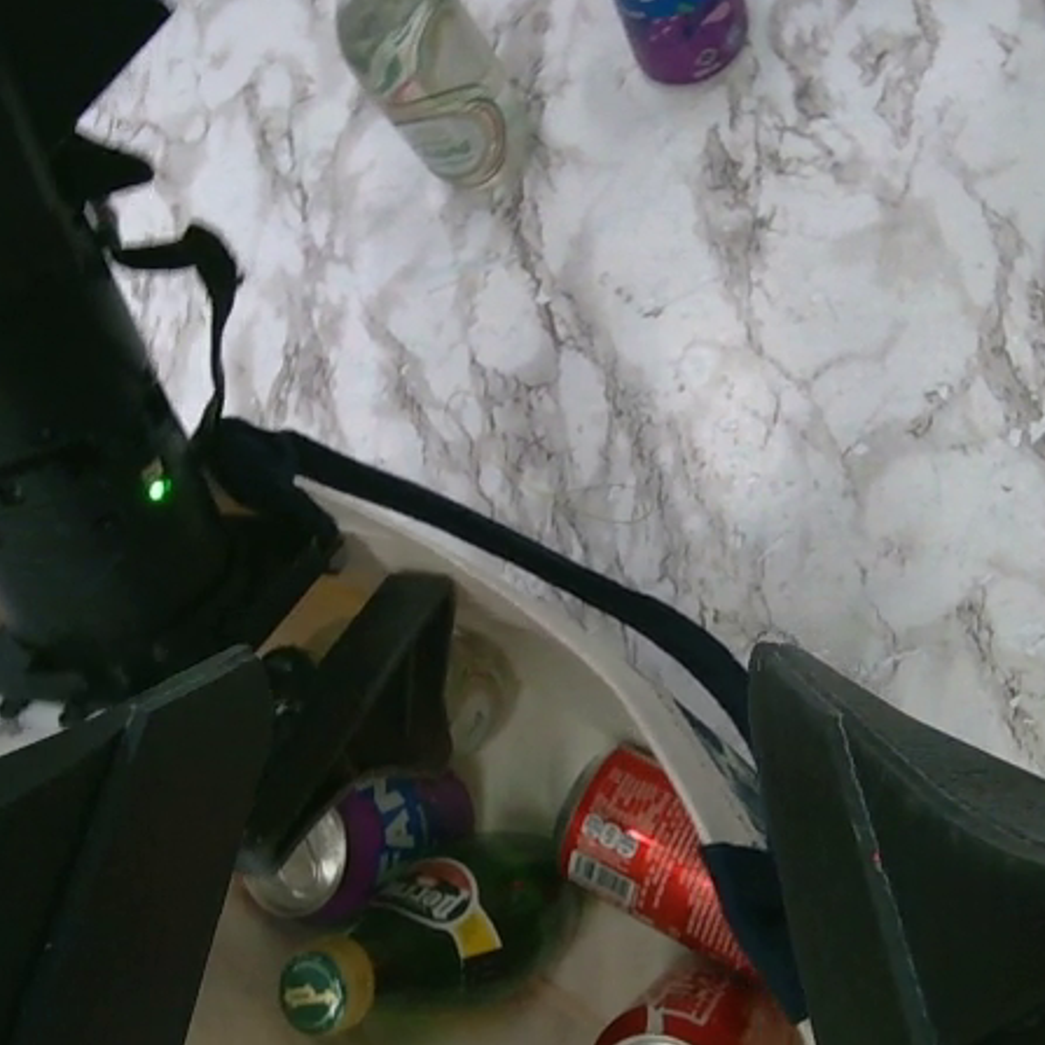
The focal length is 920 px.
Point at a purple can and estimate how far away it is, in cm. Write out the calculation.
Position in the image: (679, 22)
Opposite edges: (625, 32), (746, 32)
Size in pixels = 746 − 625 = 121 px
Physical size ≈ 6.4 cm
Depth = focal length × physical size ÷ size in pixels = 920 × 6.4 ÷ 121 = 48.7 cm
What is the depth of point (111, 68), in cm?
14.6
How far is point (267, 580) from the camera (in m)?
0.241
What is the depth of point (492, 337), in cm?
52.1
